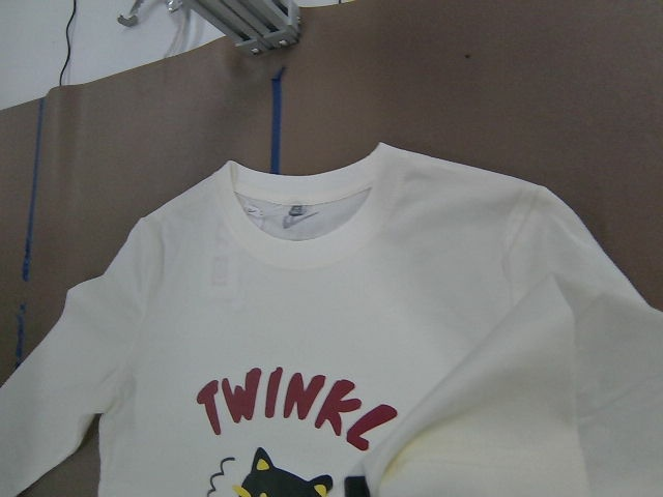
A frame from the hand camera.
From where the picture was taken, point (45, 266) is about 64.0 cm away.
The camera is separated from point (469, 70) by 40.1 cm.
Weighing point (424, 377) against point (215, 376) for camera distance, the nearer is point (424, 377).
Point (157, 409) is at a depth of 46.8 cm.
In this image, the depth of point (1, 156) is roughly 73.9 cm.
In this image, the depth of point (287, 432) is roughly 40.8 cm.
